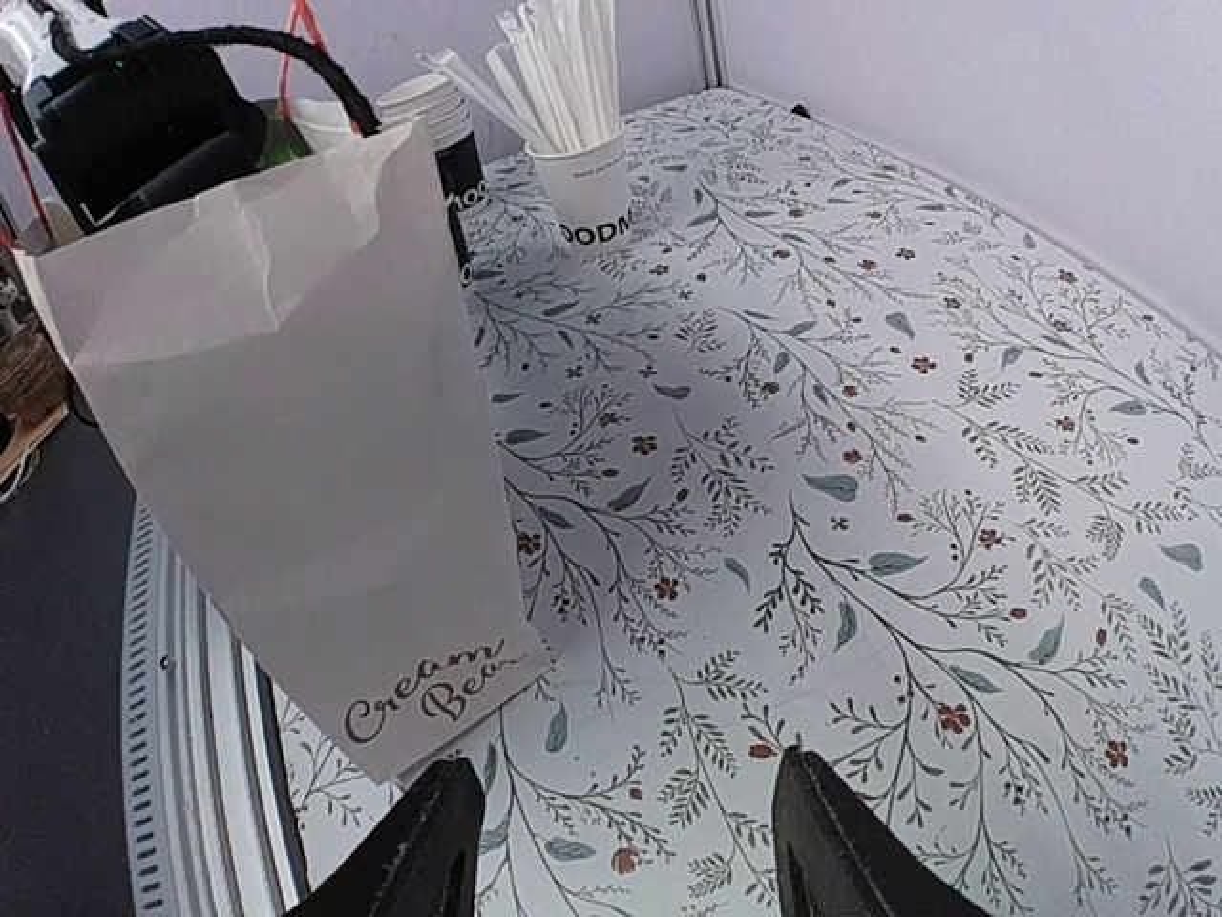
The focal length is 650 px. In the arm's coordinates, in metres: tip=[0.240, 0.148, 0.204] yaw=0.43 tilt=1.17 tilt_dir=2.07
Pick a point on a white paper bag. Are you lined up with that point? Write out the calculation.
White paper bag: pixel (260, 335)
Going straight down, the gripper lands at: (702, 875)
Error right in the picture: about -0.091 m
Error up in the picture: about 0.104 m
Picture right, in the arm's axes = (cos(yaw), sin(yaw)) = (cos(0.43), sin(0.43)) = (0.909, 0.417)
Picture up, in the arm's axes = (-sin(yaw), cos(yaw)) = (-0.417, 0.909)
Move = error right * picture right + error up * picture up = -0.091 * (0.909, 0.417) + 0.104 * (-0.417, 0.909) = (-0.126, 0.057) m
New position = tip + move = (0.240, 0.148) + (-0.126, 0.057) = (0.114, 0.205) m
Length of the move = sqrt((-0.126)^2 + 0.057^2) = 0.138 m
Lined up (within 0.02 m)? 0.138 >= 0.02, so no
